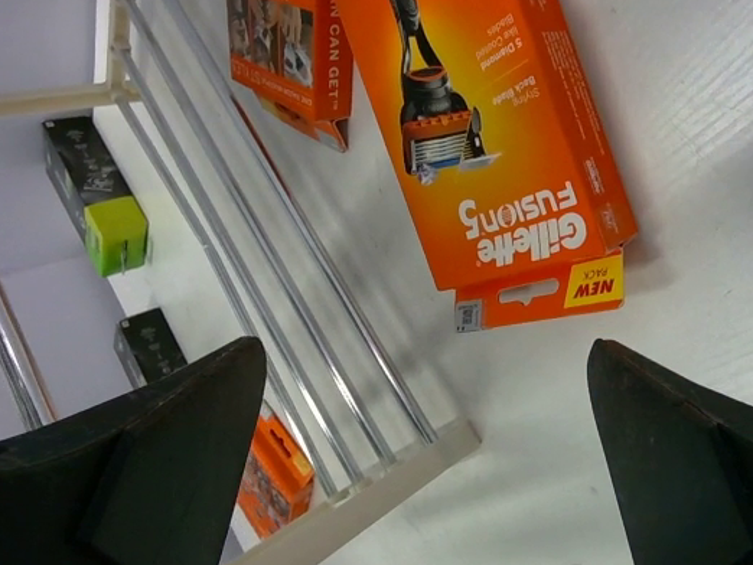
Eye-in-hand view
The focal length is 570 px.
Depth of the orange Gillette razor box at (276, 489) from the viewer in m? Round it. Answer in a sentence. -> The depth is 0.55 metres.
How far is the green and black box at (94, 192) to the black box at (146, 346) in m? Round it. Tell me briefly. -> Roughly 0.20 metres in a straight line.
